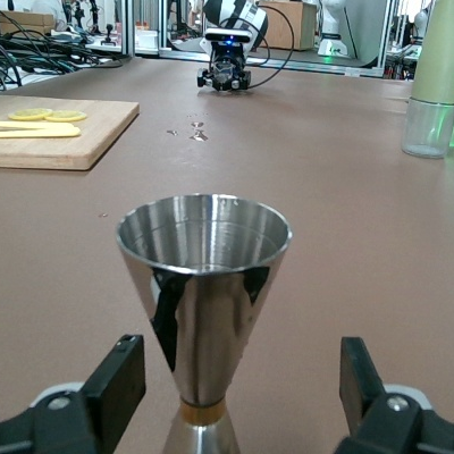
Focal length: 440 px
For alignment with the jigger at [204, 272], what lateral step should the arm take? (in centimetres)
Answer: Left 0.5 centimetres
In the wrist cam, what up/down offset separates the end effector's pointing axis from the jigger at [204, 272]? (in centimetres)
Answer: Up 4.8 centimetres
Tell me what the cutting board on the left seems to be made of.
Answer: The cutting board seems to be made of wood.
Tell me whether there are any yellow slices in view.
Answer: Yes, on the board.
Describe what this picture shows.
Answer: A shiny metal jigger stands between two black gripper fingers on a brown table, with a cutting board holding yellow slices, a green bottle-like object and robotic equipment farther back.
